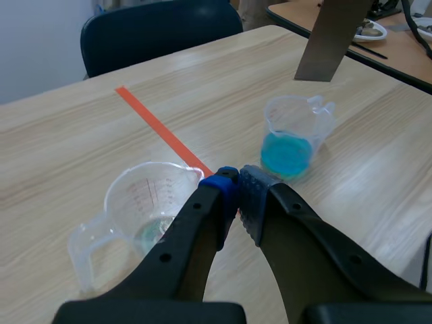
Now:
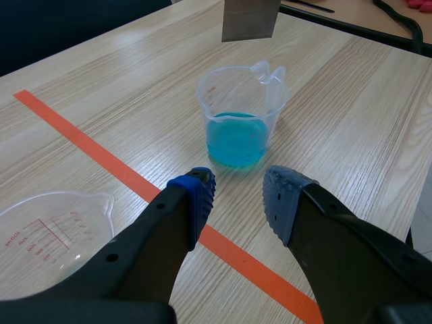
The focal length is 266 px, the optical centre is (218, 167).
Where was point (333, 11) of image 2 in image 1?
[386, 58]
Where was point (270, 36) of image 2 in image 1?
[330, 80]
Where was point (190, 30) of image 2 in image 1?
[256, 57]
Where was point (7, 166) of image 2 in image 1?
[109, 141]
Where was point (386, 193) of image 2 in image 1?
[404, 219]
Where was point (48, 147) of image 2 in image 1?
[138, 132]
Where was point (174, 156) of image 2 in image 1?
[233, 157]
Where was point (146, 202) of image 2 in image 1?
hidden
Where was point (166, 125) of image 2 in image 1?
[229, 132]
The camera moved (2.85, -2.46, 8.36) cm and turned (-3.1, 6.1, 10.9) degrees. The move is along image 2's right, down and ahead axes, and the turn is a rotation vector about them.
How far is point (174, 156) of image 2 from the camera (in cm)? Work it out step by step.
Match in image 1: (233, 157)
Lens distortion: small
Corrected for the turn = (233, 157) rotated by (3.1, -6.1, -10.9) degrees = (201, 143)
Disparity in x = 201 - 174 = 27 px
Pixels from centre = 201 - 218 = -17 px
Depth = (focal length × move right - pixels from centre × move ahead) / disparity = (266 × 2.85 - (-17) × 8.36) / 27 = (758.1 - (-142.12)) / 27 = 900.22 / 27 = 33.3 cm
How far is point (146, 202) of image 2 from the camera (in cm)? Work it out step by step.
Match in image 1: hidden, so can't triangulate
Depth ≈ 28.5 cm
